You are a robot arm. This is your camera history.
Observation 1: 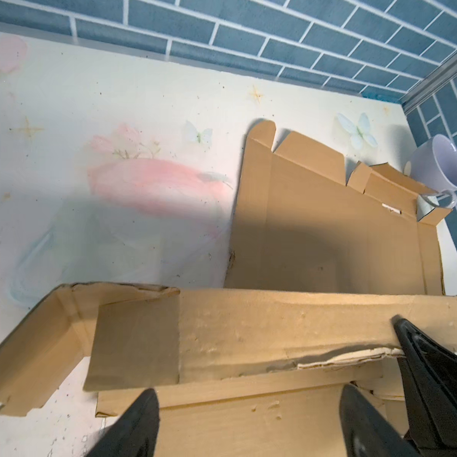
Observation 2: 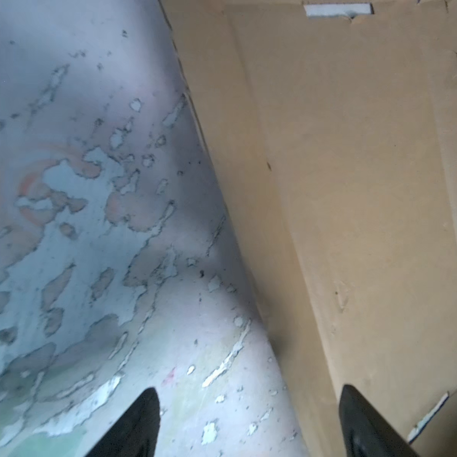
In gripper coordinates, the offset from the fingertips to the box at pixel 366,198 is eight centimetres to the right, four centimetres up and nine centimetres forward.
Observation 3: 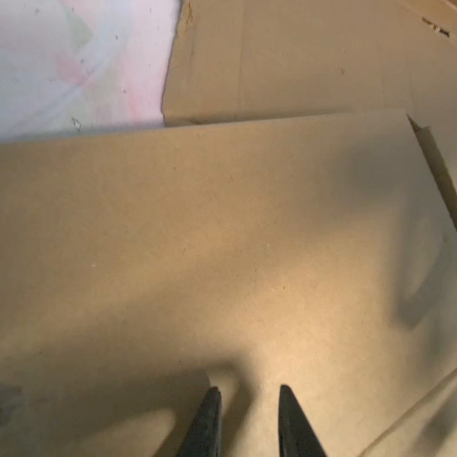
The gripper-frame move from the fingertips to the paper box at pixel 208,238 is two centimetres to the left, four centimetres up and four centimetres forward.
